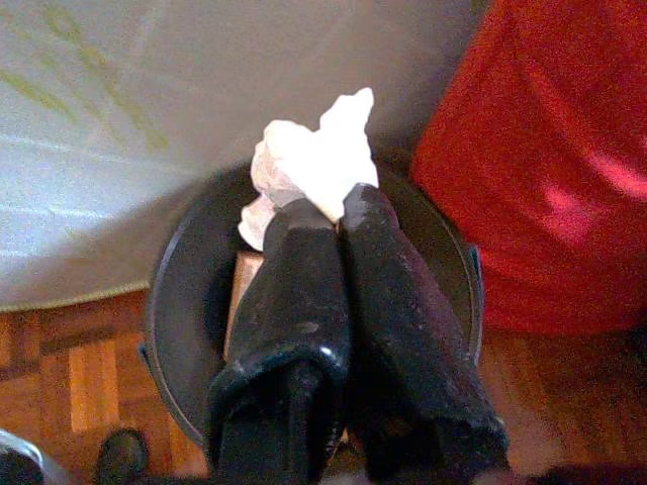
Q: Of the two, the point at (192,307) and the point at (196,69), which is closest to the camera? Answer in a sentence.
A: Weighing the point at (192,307) against the point at (196,69) for camera distance, the nearer is the point at (196,69).
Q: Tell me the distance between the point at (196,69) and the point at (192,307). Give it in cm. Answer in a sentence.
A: Measured in 3D, the distance from the point at (196,69) to the point at (192,307) is 25.0 cm.
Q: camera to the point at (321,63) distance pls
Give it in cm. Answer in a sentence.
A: From the lens, the point at (321,63) is about 29.3 cm away.
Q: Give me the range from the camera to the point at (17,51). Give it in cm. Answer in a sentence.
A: In camera coordinates, the point at (17,51) has a depth of 22.6 cm.
